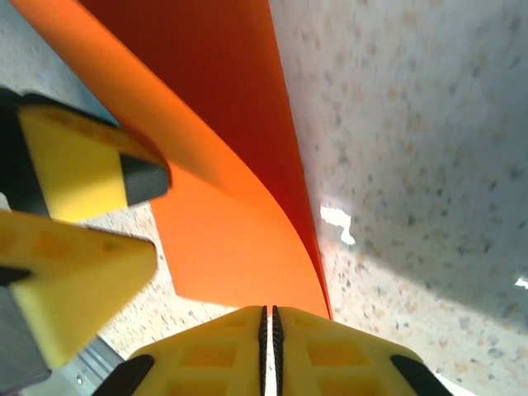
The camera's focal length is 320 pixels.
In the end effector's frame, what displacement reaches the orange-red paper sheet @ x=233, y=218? 1.5 cm left, 0.6 cm up, 5.0 cm forward
